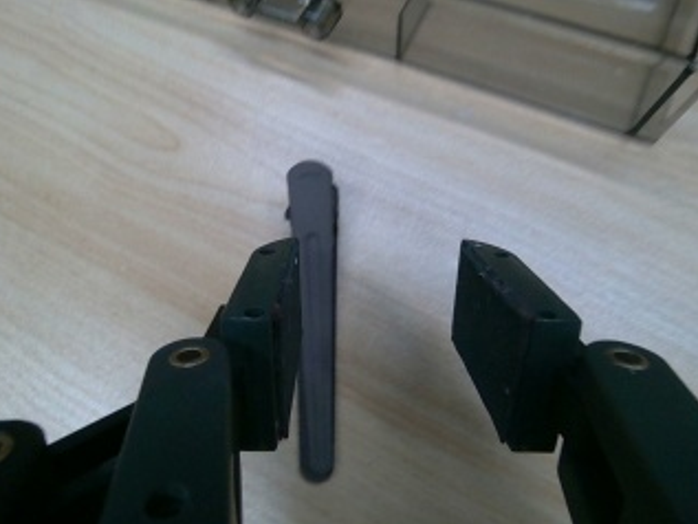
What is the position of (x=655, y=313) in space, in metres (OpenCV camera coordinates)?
(0.076, 0.013, 0.120)

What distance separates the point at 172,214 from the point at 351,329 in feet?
0.202

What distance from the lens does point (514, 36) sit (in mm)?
122

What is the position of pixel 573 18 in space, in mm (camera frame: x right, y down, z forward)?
(72, -78, 153)

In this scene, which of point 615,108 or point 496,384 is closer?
point 496,384

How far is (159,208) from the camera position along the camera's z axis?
0.451 ft

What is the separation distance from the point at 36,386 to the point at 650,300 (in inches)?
6.25

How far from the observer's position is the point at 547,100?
0.140 meters

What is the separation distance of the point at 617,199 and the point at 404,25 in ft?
0.252

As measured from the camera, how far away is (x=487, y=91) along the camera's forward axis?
0.145 m

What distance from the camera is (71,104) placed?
0.501ft

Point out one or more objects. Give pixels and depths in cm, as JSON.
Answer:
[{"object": "box", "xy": [536, 53], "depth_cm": 12.3}, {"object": "slim dark grey clip-like stick", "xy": [313, 304], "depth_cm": 12.3}]

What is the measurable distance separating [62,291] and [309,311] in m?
0.070

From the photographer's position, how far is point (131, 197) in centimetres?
13.9

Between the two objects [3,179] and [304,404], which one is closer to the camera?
[304,404]

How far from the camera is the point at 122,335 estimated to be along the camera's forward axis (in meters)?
0.125

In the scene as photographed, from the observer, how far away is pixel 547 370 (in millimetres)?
74

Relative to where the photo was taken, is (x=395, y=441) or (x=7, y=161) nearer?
(x=395, y=441)
